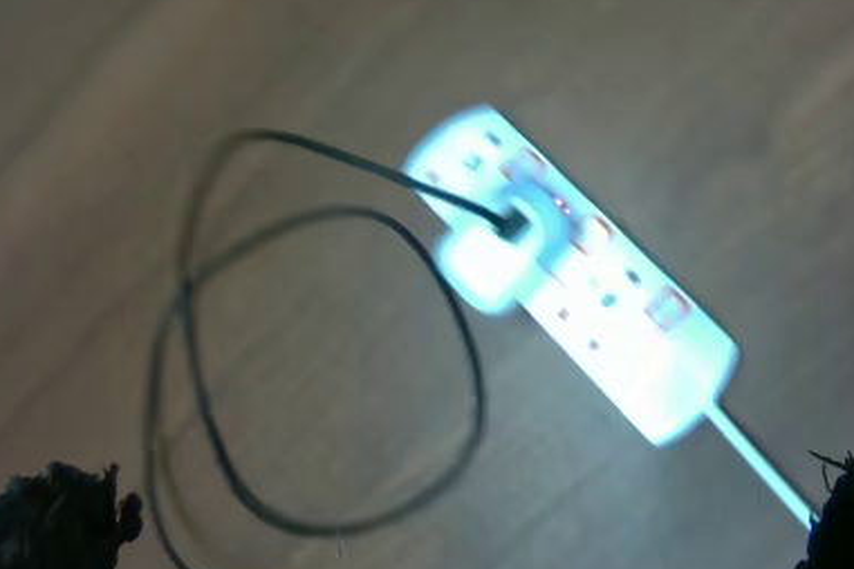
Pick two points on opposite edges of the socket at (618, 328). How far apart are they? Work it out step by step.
Real span ≈ 6.8 cm
Edge pixels: (579, 369), (669, 275)
Span in the image = √((669 - 579)² + (369 - 275)²) = 130 px
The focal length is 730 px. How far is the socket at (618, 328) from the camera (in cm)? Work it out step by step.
Distance from the camera = focal length · real span / span in the image = 730 · 6.8 / 130 = 38.2 cm
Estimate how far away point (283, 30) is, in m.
0.494
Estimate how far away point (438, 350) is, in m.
0.429
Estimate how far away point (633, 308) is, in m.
0.373
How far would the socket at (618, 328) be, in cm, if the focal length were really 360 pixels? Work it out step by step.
Distance from the camera = focal length · real span / span in the image = 360 · 6.8 / 130 = 18.8 cm
